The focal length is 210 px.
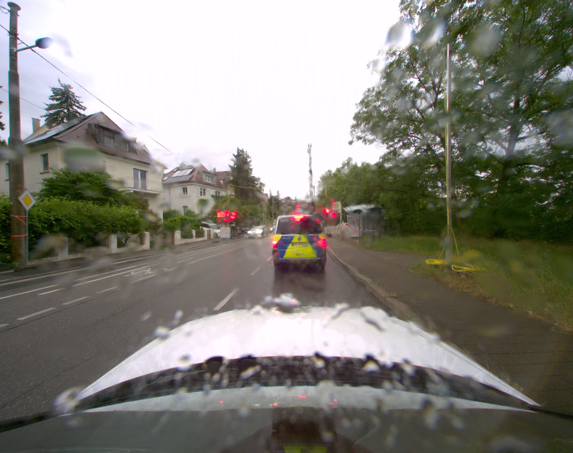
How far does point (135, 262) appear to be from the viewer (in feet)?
30.7

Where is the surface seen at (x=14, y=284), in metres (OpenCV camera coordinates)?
(-7.47, 1.59, 5.80)

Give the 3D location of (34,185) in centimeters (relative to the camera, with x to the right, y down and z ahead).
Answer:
(-2111, -324, 1767)

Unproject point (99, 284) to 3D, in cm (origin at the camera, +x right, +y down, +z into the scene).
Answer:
(-507, 156, 570)

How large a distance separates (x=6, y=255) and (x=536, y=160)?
24.3 meters

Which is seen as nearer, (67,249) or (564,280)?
(564,280)

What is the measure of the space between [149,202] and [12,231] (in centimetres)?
1617

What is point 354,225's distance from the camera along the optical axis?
62.3 ft

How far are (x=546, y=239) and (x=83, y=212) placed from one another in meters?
22.7

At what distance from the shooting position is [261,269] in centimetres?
709

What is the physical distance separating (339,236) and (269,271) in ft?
55.3

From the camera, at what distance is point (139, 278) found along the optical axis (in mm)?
6367

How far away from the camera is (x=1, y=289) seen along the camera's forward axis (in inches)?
216

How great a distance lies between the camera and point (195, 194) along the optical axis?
34818mm

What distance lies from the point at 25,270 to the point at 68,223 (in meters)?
2.71

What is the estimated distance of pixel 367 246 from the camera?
12.5 m

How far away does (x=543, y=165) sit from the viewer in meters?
10.2

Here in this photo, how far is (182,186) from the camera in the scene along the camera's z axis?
35.0 metres

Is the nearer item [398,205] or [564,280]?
[564,280]

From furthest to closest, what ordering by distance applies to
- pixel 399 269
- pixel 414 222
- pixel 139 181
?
pixel 139 181 → pixel 414 222 → pixel 399 269

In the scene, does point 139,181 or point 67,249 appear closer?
point 67,249

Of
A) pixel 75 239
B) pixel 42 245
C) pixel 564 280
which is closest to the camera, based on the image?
pixel 564 280

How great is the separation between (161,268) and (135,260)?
328 centimetres
